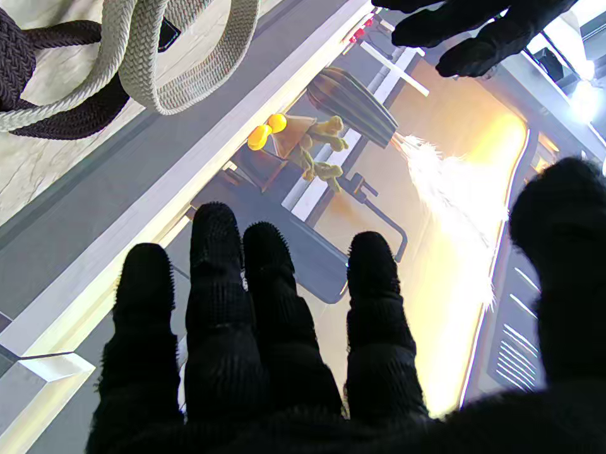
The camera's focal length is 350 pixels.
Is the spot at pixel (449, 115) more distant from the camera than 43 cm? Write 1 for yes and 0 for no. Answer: 1
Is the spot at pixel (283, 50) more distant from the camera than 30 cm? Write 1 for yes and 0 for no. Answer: 1
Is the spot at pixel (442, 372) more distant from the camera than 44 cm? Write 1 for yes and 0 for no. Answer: 1
